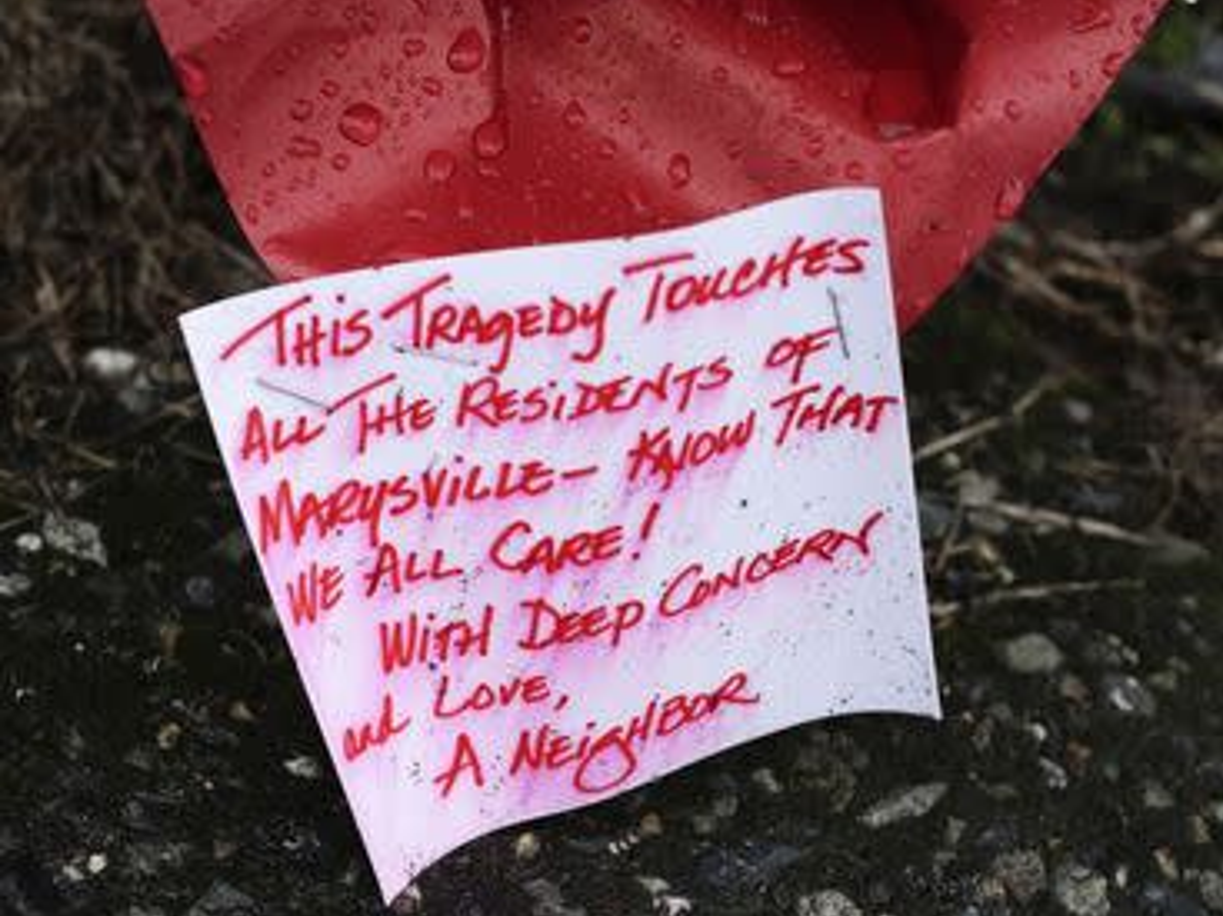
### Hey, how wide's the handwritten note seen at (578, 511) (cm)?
I'd say 10.0 centimeters.

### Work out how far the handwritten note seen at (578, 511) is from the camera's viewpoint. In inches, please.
18.8 inches from the camera.

